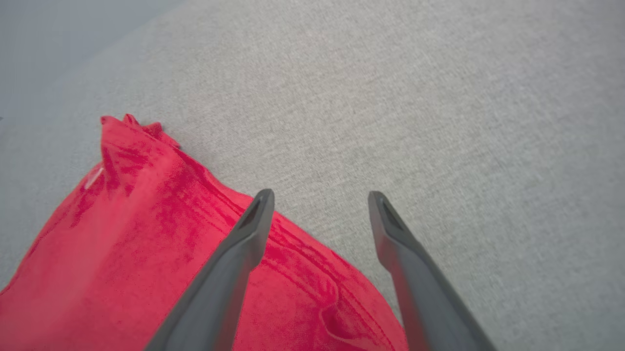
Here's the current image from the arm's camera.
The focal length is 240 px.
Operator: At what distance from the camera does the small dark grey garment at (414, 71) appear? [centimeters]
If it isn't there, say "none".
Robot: none
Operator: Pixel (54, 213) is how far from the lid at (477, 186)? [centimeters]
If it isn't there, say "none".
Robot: none
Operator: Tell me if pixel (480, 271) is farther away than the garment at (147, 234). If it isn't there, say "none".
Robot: No.
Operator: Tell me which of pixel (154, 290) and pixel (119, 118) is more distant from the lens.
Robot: pixel (119, 118)
